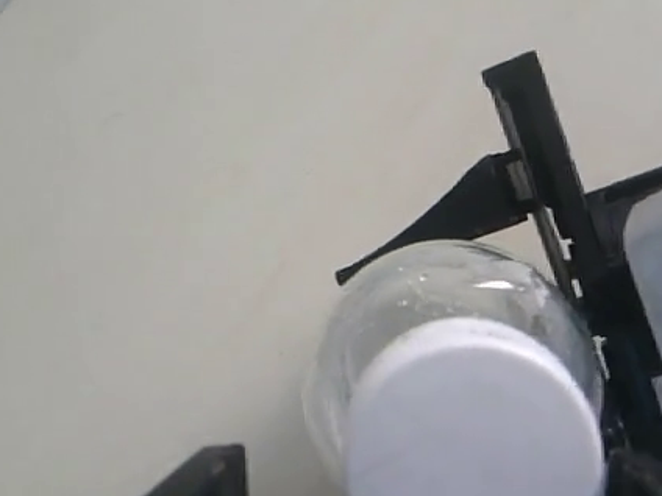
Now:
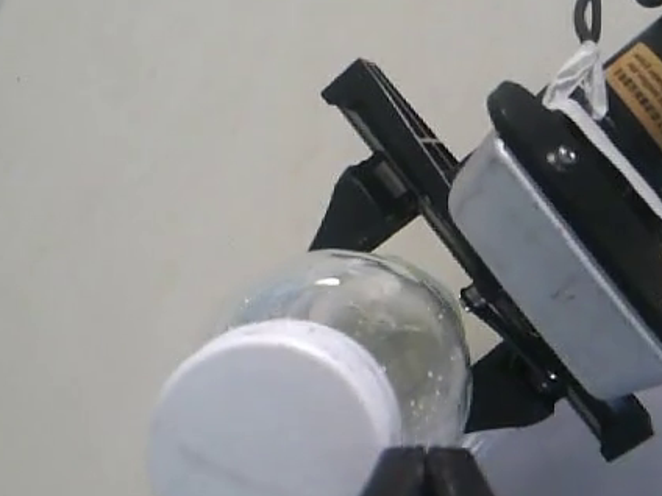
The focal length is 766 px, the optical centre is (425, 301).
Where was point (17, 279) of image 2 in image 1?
[81, 148]
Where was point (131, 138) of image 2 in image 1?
[239, 46]
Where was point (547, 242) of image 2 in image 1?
out of view
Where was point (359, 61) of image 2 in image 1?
[533, 53]
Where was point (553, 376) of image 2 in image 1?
[620, 425]
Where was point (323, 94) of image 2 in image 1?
[484, 73]
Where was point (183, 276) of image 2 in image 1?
[249, 200]
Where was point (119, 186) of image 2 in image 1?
[212, 90]
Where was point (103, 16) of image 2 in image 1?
out of view
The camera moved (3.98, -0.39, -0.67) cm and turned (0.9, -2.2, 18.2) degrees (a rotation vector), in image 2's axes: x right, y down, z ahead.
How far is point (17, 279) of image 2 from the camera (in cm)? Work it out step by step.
Match in image 1: (81, 148)
Lens distortion: small
Without the rotation = (81, 148) rotated by (-0.9, 2.2, -18.2) degrees = (88, 271)
Disparity in x = 88 - 17 = 71 px
Pixels from centre = 88 - 425 = -337 px
Depth = (focal length * move right - pixels from centre * move ahead) / disparity = (766 * 3.98 - (-337) * (-0.67)) / 71 = (3048.68 - 225.79) / 71 = 2822.89 / 71 = 39.8 cm
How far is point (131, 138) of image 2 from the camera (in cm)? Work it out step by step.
Match in image 1: (239, 46)
Lens distortion: small
Without the rotation = (239, 46) rotated by (-0.9, 2.2, -18.2) degrees = (203, 127)
Disparity in x = 203 - 131 = 72 px
Pixels from centre = 203 - 425 = -222 px
Depth = (focal length * move right - pixels from centre * move ahead) / disparity = (766 * 3.98 - (-222) * (-0.67)) / 72 = (3048.68 - 148.74) / 72 = 2899.94 / 72 = 40.3 cm
